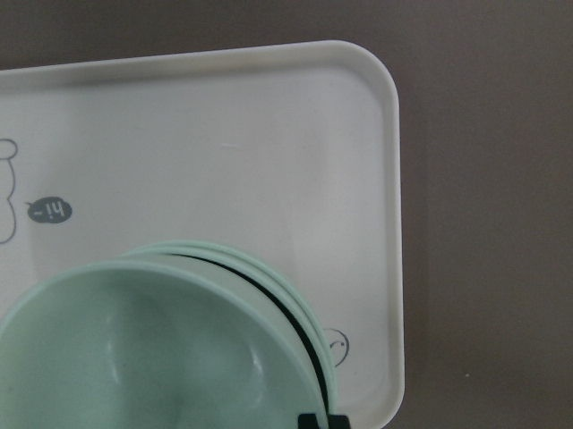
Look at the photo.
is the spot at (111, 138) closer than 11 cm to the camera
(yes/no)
no
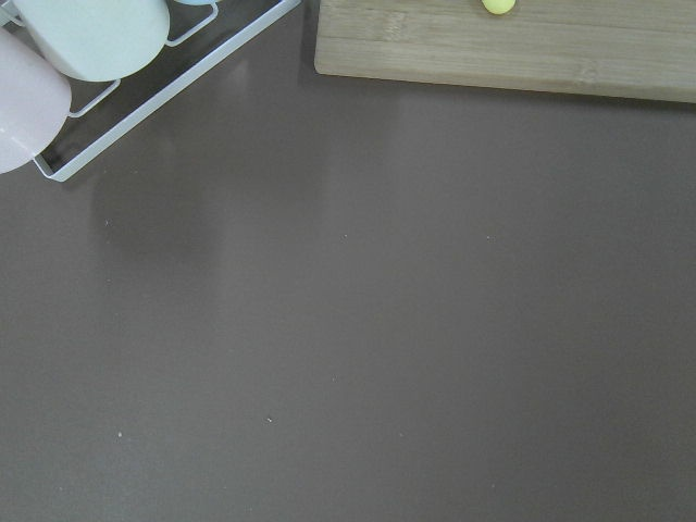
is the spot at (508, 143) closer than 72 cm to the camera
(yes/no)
yes
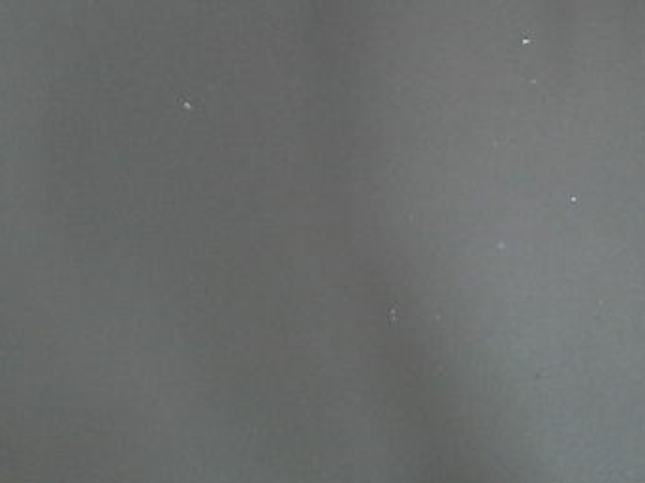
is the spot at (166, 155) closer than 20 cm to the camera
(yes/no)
no
